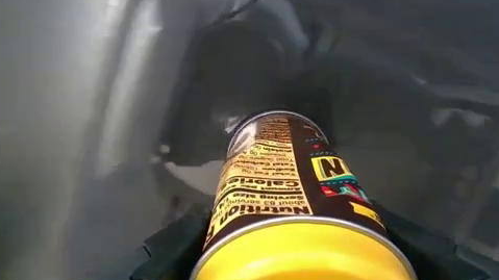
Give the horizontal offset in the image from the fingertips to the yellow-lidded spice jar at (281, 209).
0.004 meters to the left.
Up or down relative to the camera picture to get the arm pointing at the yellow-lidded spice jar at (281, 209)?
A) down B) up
B) up
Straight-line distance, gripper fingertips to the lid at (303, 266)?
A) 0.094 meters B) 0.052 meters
B) 0.052 meters
